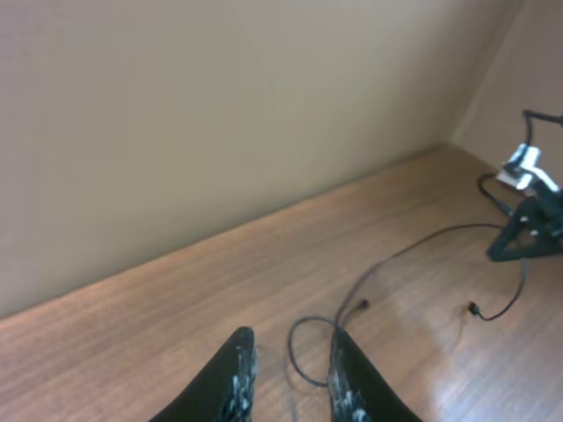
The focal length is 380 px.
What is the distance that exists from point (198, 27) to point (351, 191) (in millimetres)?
452

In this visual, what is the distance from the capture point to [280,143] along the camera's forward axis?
0.590 metres

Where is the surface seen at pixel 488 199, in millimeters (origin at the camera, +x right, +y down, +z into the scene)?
(464, -25, 830)

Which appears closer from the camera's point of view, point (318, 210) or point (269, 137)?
point (269, 137)

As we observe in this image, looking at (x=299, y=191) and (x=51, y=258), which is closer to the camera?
(x=51, y=258)

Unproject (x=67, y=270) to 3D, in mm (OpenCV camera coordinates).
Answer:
(-264, 73, 478)

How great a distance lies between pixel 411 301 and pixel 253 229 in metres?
0.270

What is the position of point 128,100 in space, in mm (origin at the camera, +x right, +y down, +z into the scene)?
(-158, -115, 398)

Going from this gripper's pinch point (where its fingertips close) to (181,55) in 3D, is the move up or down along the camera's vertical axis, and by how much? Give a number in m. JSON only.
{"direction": "up", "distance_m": 0.198}

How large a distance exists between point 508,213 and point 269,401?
0.658m

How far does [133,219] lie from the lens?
49.6cm

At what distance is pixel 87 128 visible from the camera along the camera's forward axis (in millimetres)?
389

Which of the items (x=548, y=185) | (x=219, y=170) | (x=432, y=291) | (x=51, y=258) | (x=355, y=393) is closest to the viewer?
(x=355, y=393)

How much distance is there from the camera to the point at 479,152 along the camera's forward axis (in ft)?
3.223

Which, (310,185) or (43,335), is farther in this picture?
(310,185)

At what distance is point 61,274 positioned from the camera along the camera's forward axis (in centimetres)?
47.5

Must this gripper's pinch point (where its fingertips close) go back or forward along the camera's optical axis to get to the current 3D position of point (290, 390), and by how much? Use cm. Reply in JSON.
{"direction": "forward", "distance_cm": 33.9}

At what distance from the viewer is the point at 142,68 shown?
0.388m

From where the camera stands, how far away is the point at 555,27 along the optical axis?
77.9 centimetres

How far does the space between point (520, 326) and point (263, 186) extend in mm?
454

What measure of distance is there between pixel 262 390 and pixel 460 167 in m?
0.747

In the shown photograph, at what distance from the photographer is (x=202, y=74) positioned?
434 millimetres

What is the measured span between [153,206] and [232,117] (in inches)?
6.17

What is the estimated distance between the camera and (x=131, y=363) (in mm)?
429

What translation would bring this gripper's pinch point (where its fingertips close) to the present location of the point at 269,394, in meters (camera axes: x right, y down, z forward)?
(-0.016, 0.173, 0.332)

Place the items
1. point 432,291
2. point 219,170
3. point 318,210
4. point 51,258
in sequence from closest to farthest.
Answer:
point 51,258, point 219,170, point 432,291, point 318,210

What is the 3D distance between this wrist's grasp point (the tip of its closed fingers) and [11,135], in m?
0.367
